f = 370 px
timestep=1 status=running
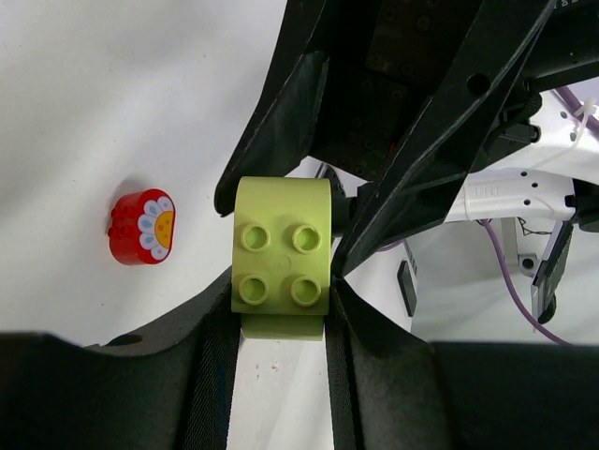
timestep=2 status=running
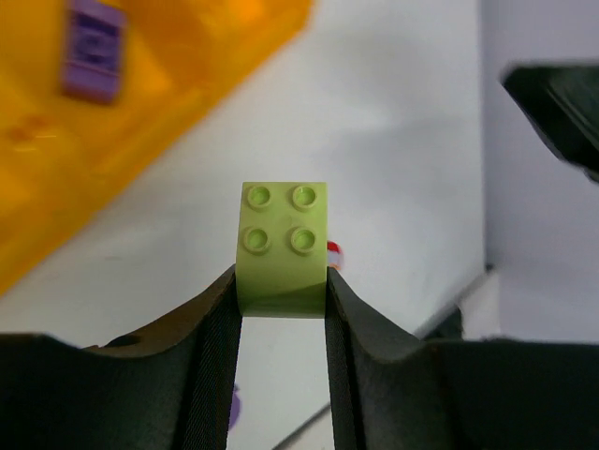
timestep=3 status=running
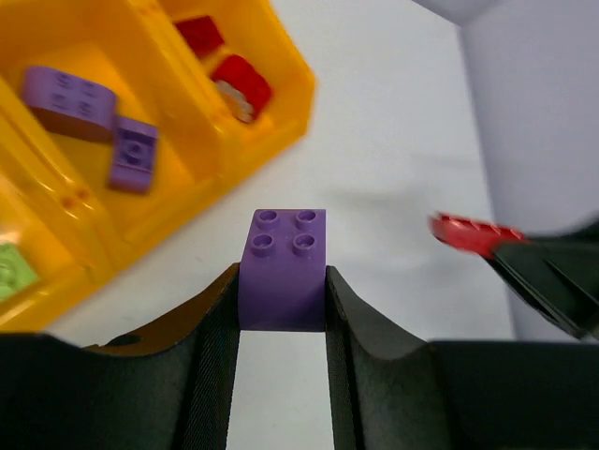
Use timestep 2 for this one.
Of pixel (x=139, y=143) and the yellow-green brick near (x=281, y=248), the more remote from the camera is pixel (x=139, y=143).
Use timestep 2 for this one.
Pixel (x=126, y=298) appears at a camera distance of 0.266 m.
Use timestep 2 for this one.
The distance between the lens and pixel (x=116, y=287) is 0.261 m.
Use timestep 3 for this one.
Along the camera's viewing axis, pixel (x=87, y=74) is 0.301 m out.
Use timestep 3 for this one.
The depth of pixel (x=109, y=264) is 0.254 m.
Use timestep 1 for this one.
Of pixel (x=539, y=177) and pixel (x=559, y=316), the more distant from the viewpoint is pixel (x=559, y=316).
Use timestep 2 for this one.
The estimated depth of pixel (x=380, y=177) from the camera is 0.465 m.
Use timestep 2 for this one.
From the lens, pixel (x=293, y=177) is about 0.366 m away.
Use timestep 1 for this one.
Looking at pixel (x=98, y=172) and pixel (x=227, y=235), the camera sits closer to pixel (x=98, y=172).
